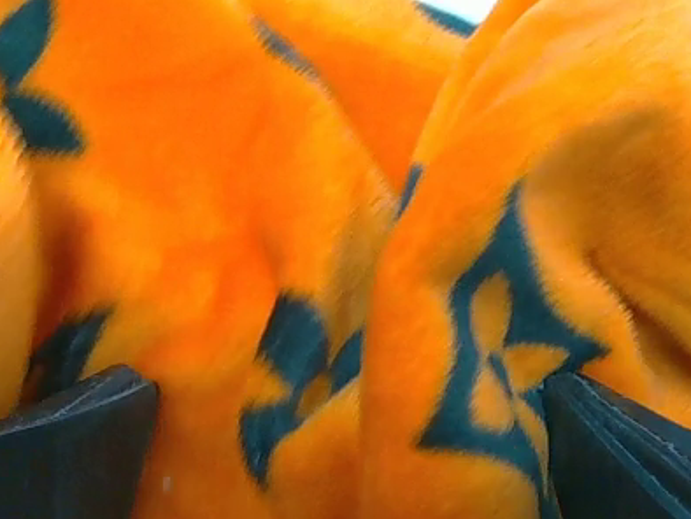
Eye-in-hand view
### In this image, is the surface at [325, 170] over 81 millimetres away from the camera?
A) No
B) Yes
B) Yes

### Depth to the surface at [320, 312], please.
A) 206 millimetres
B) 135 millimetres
B) 135 millimetres

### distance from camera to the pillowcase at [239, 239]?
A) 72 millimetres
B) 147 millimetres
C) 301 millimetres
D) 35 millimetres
B) 147 millimetres

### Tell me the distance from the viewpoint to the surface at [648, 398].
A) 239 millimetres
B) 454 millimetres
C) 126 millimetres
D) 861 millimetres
C) 126 millimetres

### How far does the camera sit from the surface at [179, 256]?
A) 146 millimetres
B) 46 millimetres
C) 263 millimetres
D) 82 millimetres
A) 146 millimetres

